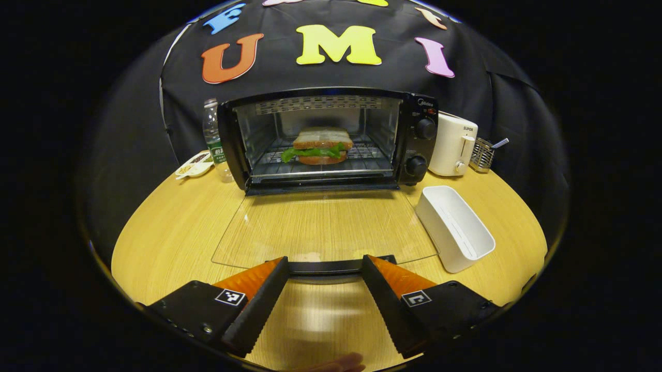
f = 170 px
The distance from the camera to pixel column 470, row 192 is 26 centimeters.
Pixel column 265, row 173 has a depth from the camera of 26 centimeters.
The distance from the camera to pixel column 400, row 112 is 19 centimeters.
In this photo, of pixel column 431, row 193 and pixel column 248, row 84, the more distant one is pixel column 248, row 84.
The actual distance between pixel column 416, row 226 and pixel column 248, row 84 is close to 72 centimeters.
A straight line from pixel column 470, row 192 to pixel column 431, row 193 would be 16 centimeters long.
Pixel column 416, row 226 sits 21 centimeters from the camera.
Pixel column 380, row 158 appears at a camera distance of 28 centimeters.
